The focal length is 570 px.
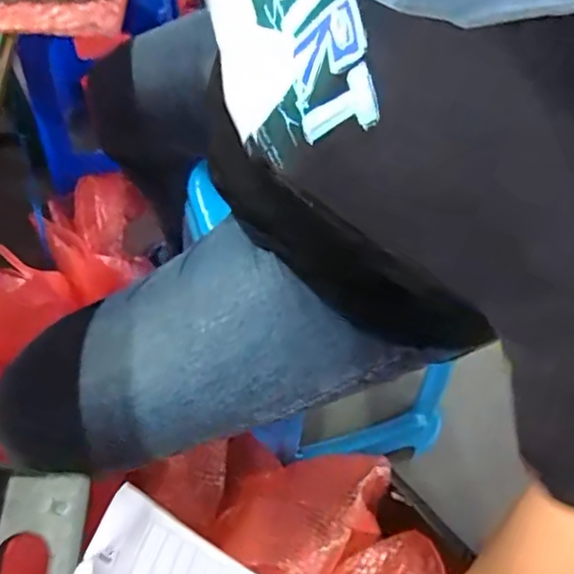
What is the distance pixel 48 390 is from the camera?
17.20 inches

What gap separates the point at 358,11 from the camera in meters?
0.256

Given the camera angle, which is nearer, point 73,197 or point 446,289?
point 446,289

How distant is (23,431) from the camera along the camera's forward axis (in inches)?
16.30

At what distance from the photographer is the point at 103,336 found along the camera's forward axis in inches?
18.16

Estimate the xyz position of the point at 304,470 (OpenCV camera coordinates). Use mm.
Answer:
(23, 252, 747)

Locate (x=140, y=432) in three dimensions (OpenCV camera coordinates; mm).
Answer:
(-119, 118, 440)

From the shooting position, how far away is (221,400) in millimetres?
452

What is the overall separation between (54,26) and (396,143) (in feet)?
0.913

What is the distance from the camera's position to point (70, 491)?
0.687 ft

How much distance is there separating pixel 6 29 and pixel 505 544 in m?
0.488

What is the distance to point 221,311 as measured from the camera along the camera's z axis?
0.456 meters

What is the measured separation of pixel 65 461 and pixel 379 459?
432 millimetres

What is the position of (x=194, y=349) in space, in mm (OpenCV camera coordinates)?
(-75, 52, 447)

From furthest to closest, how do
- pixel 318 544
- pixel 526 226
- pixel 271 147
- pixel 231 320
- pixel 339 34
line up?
pixel 318 544, pixel 231 320, pixel 271 147, pixel 339 34, pixel 526 226

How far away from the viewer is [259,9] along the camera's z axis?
0.295 metres

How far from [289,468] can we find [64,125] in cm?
82.5

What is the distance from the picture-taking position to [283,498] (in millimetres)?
701

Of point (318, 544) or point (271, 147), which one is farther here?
point (318, 544)

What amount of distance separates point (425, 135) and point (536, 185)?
47 mm

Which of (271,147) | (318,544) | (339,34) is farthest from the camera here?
(318,544)

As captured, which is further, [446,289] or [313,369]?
[313,369]

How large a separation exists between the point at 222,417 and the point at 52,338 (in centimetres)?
16.6
